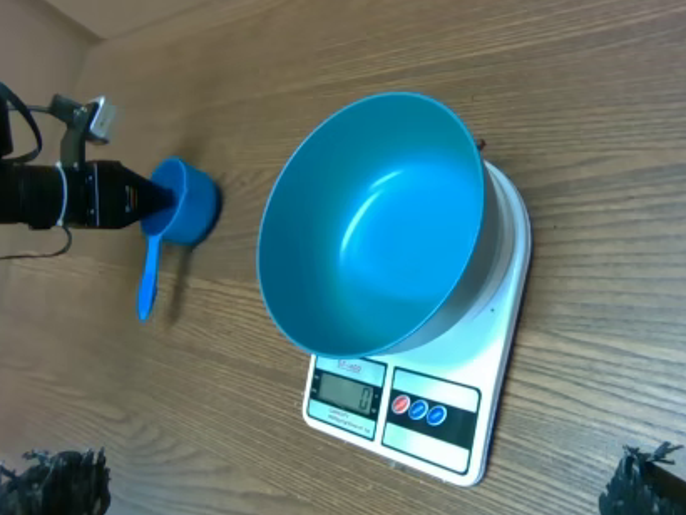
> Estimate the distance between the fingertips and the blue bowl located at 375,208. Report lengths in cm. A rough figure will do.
Straight-line range from the fingertips to the blue bowl located at 375,208: 32 centimeters.
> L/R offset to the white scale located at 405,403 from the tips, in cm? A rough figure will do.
The horizontal offset in the image from the tool tip to the white scale located at 405,403 is 3 centimeters right.
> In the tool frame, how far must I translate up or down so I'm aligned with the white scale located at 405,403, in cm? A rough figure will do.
The TCP, moving up or down in the gripper frame to center on the white scale located at 405,403, needs to go 16 centimeters down.
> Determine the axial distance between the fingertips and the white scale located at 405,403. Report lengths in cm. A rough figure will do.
The white scale located at 405,403 lies ahead of the gripper tips, along the gripper axis, by 23 centimeters.
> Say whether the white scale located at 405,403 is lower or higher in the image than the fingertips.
The white scale located at 405,403 is higher in the image.
